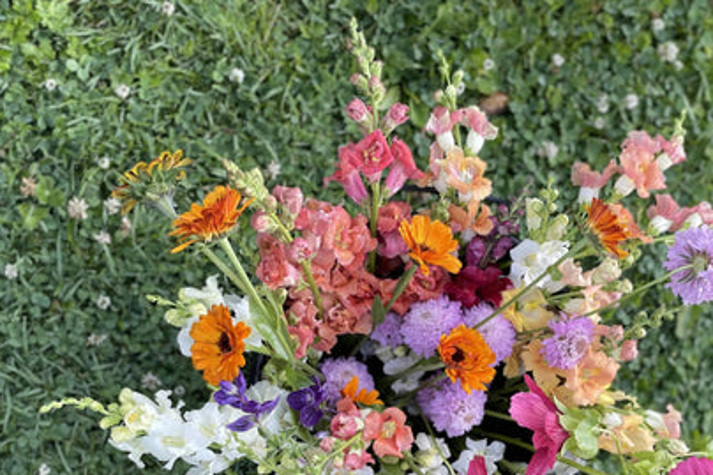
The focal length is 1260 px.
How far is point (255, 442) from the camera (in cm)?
86.9
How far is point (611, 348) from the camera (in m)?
0.890
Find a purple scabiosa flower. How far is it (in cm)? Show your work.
Pixel: (699, 265)
Endpoints: (696, 302), (703, 226)
Size in pixels = sqrt((703 - 696)**2 + (302 - 226)**2) = 76 px
Real size ~ 5.2 cm
Distance from the camera = focal length * real size / size in pixels = 1260 * 5.2 / 76 = 86.2 cm
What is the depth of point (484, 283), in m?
0.942
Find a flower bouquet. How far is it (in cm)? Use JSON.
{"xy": [449, 361], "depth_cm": 81.6}
